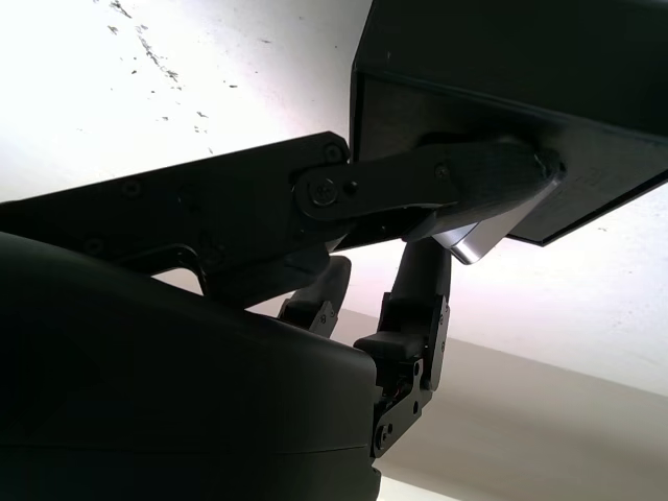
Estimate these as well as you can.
Q: What's the depth of pixel <600, 248> in this frame?
A: 243 mm
Q: What's the depth of pixel <557, 34> in this frame?
A: 97 mm
Q: What's the depth of pixel <631, 165> in this frame?
A: 104 mm
Q: What's the depth of pixel <67, 45> in this frame?
A: 204 mm
Q: What's the depth of pixel <598, 241> in this frame?
A: 236 mm
Q: What's the depth of pixel <65, 17> in this frame?
A: 185 mm
Q: Compute the depth of pixel <603, 348> in camera coordinates.
A: 444 mm
Q: Q: distance between pixel <631, 165> and pixel <598, 241>?
A: 152 mm
